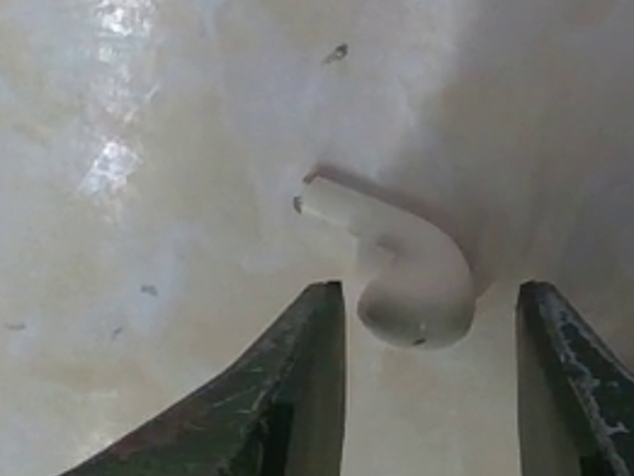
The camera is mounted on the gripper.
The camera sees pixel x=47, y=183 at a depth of 17.7 cm.
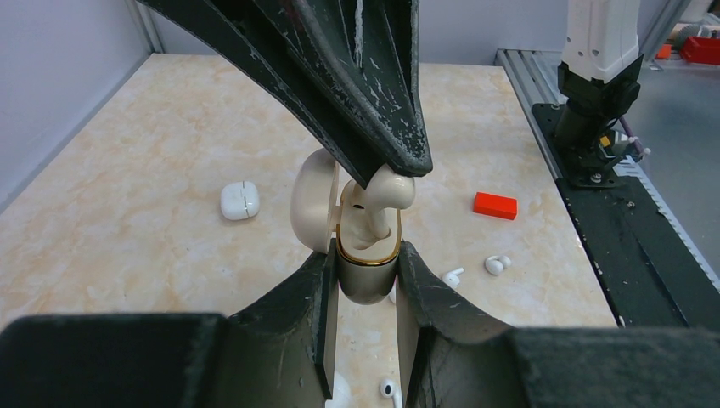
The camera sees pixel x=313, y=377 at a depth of 8.0 cm.
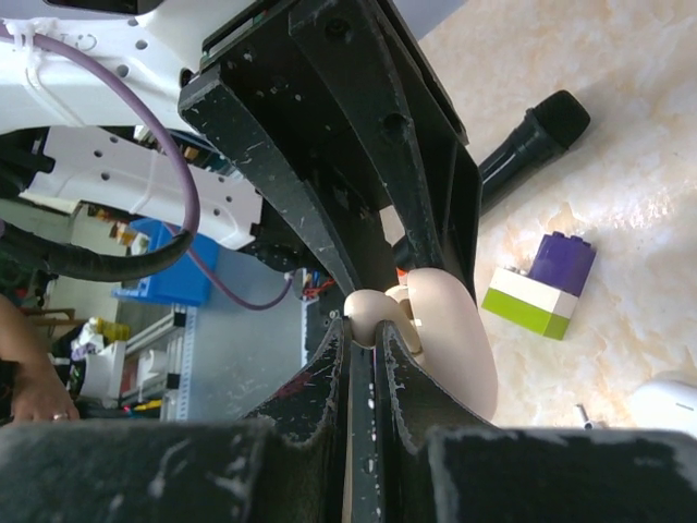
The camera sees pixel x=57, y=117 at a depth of 32.0 cm.
